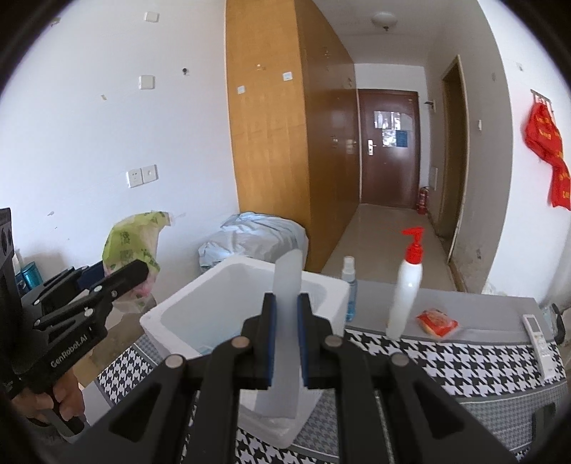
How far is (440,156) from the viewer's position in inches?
84.16

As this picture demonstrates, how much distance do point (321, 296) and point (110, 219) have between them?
1.034m

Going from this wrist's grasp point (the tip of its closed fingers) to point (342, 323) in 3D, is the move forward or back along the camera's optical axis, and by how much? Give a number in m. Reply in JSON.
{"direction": "forward", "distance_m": 0.109}

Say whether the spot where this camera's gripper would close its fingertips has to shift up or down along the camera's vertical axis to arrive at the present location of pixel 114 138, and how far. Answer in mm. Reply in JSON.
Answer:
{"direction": "up", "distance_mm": 527}

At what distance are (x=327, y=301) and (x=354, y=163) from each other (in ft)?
10.084

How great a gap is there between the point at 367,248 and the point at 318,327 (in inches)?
89.25

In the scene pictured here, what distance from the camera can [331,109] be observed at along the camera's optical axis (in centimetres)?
162.7

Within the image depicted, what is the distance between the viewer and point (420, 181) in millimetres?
3022

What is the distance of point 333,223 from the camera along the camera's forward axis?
203.4 centimetres

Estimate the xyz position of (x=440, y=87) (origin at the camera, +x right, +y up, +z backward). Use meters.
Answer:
(1.891, 1.894, -1.638)

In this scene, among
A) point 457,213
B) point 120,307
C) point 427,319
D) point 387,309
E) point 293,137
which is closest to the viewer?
point 120,307

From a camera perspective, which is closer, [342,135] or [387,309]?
[387,309]

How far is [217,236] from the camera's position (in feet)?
4.559

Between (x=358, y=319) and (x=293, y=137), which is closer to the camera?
(x=358, y=319)

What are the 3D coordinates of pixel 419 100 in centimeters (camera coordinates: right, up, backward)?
(212.3, 226.9, -244.1)

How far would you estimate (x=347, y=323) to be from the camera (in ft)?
1.246

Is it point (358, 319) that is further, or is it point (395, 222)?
point (395, 222)

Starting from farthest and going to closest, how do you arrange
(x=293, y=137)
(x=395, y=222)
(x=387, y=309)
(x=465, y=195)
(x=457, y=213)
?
1. (x=395, y=222)
2. (x=457, y=213)
3. (x=465, y=195)
4. (x=293, y=137)
5. (x=387, y=309)

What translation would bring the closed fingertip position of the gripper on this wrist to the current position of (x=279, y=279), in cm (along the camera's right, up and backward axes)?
(-0.5, 1.3, -0.9)

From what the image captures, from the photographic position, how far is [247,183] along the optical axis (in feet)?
5.069

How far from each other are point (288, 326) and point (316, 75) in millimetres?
1709

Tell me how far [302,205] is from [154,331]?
1.327 metres

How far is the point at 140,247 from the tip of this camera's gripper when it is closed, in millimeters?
126

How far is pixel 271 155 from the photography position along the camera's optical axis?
137.2cm

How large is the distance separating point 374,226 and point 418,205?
111.2 centimetres

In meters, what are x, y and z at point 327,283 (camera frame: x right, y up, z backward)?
(0.046, -0.046, -0.238)

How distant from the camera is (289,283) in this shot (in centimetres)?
13.5
